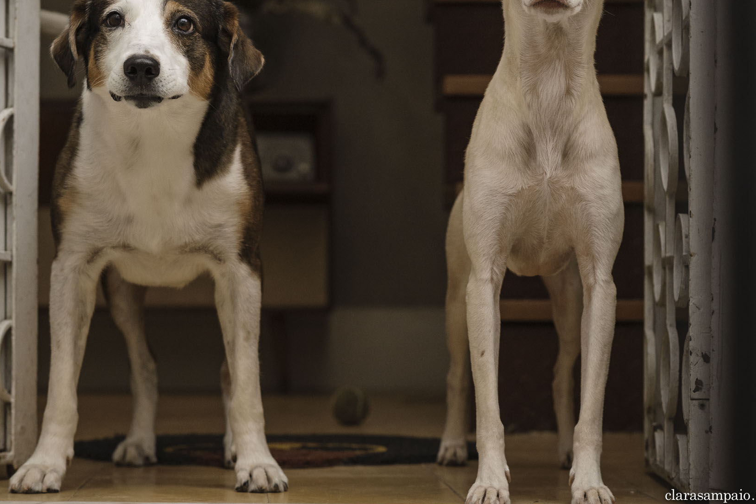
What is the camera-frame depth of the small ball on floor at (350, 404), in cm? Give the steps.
Edge pixels: (350, 386), (350, 426)
Real span across the line of sight ≈ 14.9 cm
Apparent span = 426 − 386 = 40 px
Focal length ≈ 980 px
Depth = focal length × real span ÷ apparent span = 980 × 14.9 ÷ 40 = 365.1 cm
